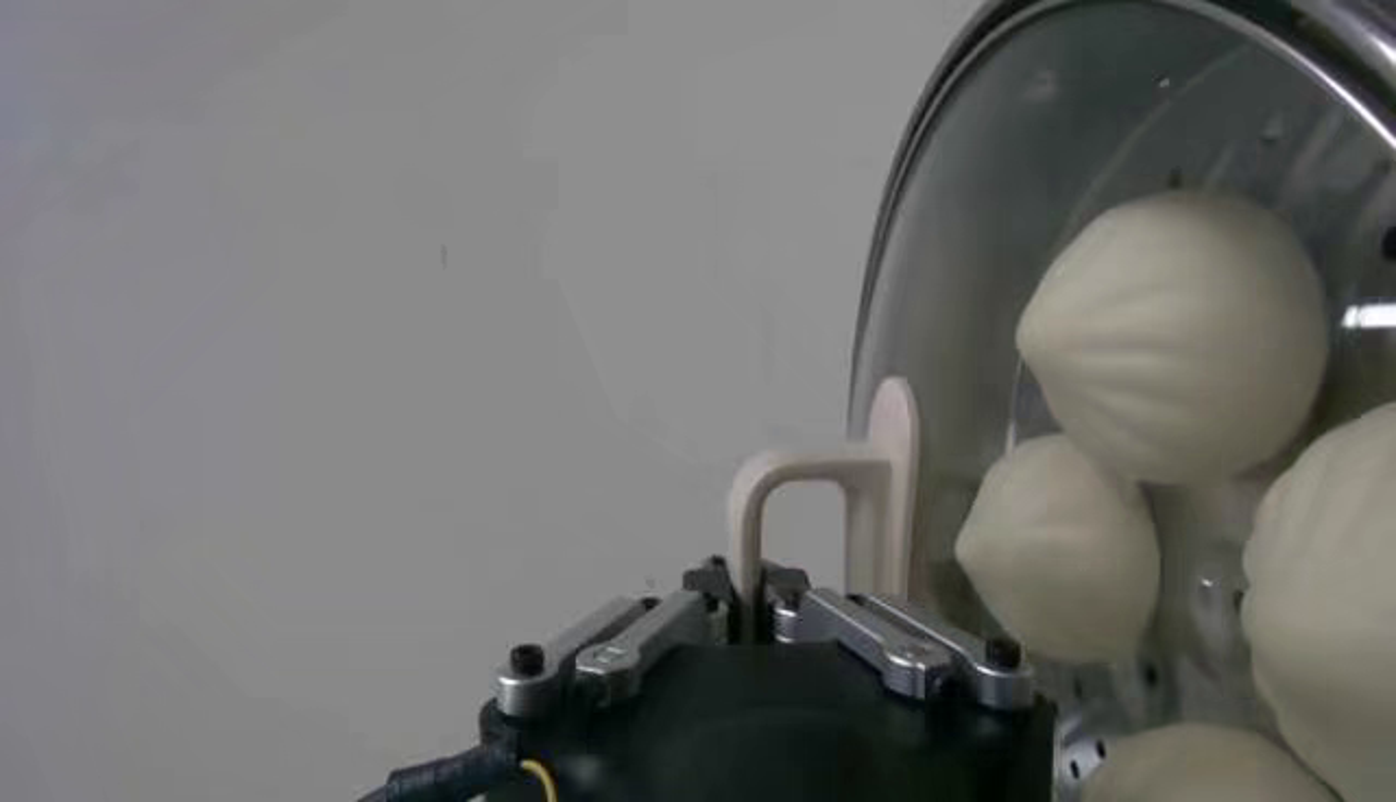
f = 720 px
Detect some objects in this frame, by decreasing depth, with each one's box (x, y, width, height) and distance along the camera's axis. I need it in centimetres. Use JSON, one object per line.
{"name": "white steamed bun", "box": [955, 436, 205, 227], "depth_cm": 21.9}
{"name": "white steamed bun", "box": [1016, 192, 310, 292], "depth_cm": 16.6}
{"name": "white steamed bun", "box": [1241, 403, 155, 399], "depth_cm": 11.3}

